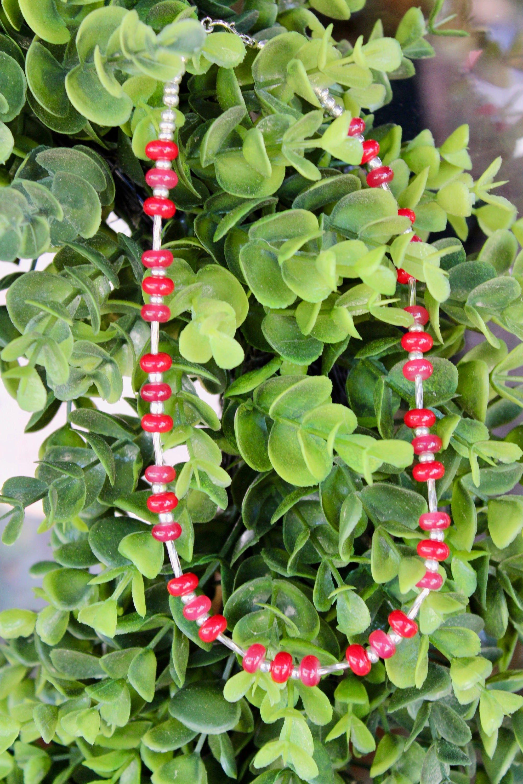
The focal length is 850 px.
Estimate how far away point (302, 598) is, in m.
0.284
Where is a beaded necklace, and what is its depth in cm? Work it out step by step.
Pixel: (163, 421)
Opposite edges: (205, 21), (332, 670)
Span in pixels = sqrt((332 - 205)^2 + (670 - 21)^2) = 661 px
Actual span: about 21.3 cm
Depth = focal length * actual span / span in pixels = 850 * 21.3 / 661 = 27.4 cm
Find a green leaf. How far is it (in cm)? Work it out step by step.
Pixel: (205, 708)
Opposite edges: (172, 698), (239, 717)
Span in pixels = sqrt((239 - 172)^2 + (717 - 698)^2) = 70 px
Actual span: about 2.3 cm
Depth = focal length * actual span / span in pixels = 850 * 2.3 / 70 = 27.9 cm
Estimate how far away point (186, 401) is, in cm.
27.7
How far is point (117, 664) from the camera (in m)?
0.291
